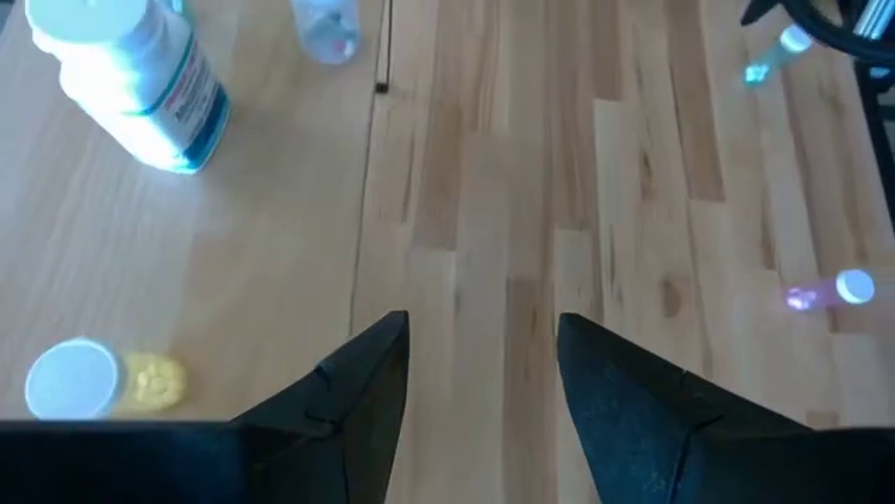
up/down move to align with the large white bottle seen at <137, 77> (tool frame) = Up 0.061 m.
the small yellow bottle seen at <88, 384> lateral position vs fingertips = Left 0.127 m.
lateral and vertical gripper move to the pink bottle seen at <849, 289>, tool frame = Right 0.310 m; down 0.093 m.
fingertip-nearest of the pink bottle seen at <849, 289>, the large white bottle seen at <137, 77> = The large white bottle.
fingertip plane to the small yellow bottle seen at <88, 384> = 0.025 m.
